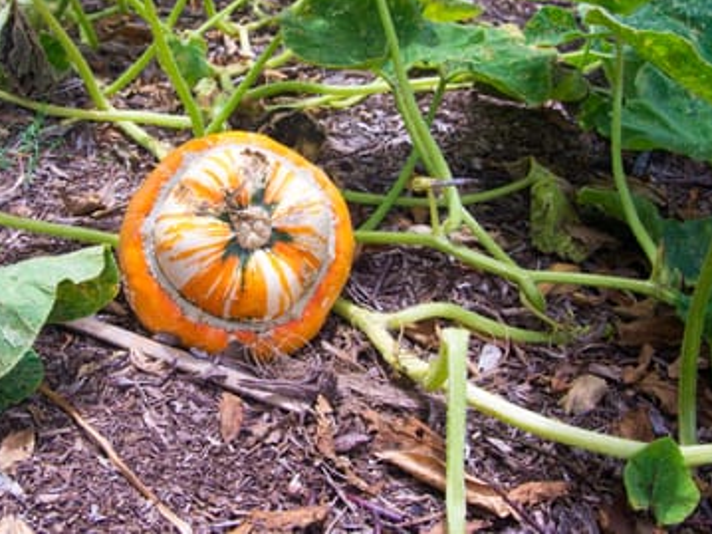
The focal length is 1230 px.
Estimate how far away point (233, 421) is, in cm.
107.5
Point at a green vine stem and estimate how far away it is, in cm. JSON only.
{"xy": [518, 270], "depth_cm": 119.9}
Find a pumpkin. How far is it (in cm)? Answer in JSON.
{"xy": [235, 245], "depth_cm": 115.1}
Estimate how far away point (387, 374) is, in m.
1.15
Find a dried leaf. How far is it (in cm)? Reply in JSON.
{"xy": [437, 479], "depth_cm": 103.4}
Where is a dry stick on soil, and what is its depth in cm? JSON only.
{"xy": [201, 366], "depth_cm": 112.4}
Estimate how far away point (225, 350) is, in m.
1.14
